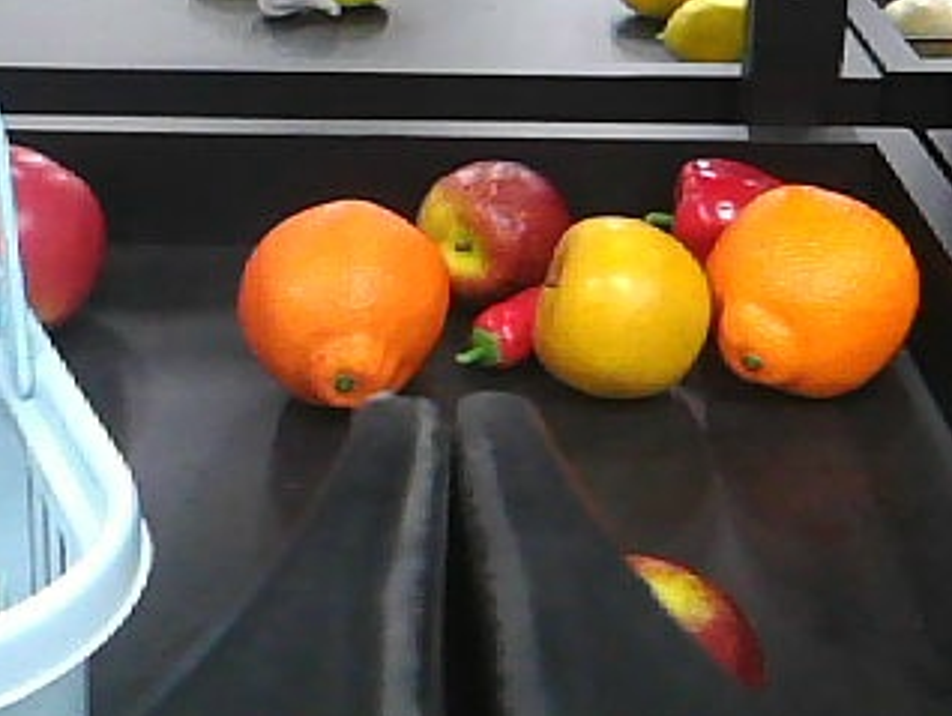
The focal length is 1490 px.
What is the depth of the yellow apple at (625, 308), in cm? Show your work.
True span ≈ 7.9 cm
Endpoints: (596, 397), (653, 227)
Span in the image = sqrt((653 - 596)^2 + (397 - 227)^2) = 179 px
Distance from the camera = focal length * true span / span in the image = 1490 * 7.9 / 179 = 65.8 cm
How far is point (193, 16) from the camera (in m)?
1.216
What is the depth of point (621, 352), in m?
0.634
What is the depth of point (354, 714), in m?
0.074
